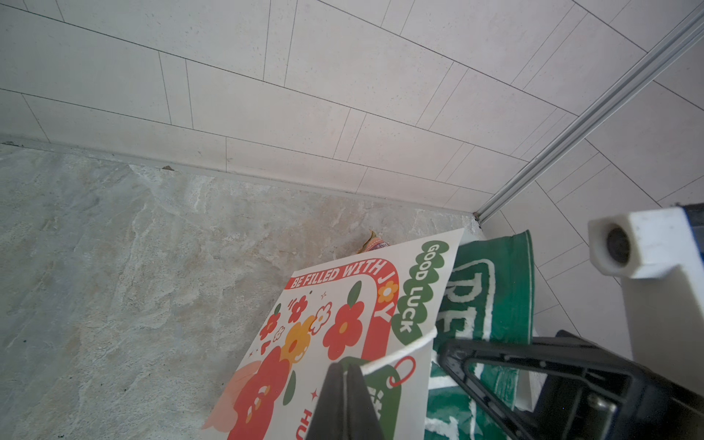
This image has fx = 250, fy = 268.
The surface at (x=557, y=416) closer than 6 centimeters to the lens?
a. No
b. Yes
a. No

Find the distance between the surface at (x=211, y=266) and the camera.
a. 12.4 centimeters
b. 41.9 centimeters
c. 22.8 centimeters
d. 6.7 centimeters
b. 41.9 centimeters

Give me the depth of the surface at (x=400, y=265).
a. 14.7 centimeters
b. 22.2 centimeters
a. 14.7 centimeters

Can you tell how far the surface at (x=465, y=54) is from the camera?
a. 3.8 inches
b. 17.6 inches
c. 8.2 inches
b. 17.6 inches

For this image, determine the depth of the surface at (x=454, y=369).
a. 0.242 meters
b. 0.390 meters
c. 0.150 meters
c. 0.150 meters

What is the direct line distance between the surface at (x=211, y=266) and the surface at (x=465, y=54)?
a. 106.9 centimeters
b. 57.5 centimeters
b. 57.5 centimeters

